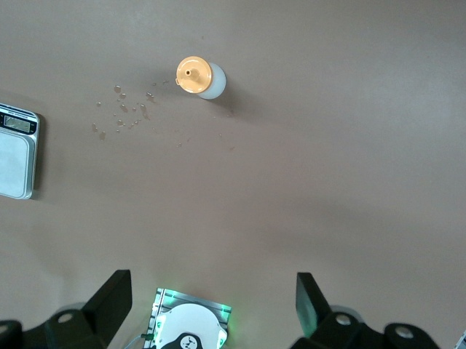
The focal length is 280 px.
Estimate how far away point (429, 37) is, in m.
0.537
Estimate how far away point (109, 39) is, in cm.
56.4
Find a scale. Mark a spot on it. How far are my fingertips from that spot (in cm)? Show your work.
Where the fingertips would meet: at (216, 278), depth ≈ 16.4 cm
Scale: at (18, 123), depth ≈ 59.5 cm
Ahead = object depth - fingertip depth = 59.5 - 16.4 = 43.1 cm
Right of the fingertips ≈ -45.0 cm
Down from the fingertips ≈ -17.2 cm
Straight-line distance = √(ahead² + right² + down²) = √(43.1² + (-45.0)² + (-17.2)²) = 64.6 cm
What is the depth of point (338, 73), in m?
0.561
